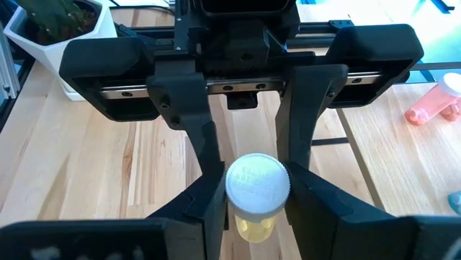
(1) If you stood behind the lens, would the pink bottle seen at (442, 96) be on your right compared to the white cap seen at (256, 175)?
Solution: Yes
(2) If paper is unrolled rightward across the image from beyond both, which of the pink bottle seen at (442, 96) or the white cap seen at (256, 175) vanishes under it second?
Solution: The pink bottle
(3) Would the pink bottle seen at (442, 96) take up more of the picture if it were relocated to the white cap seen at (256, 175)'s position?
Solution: Yes
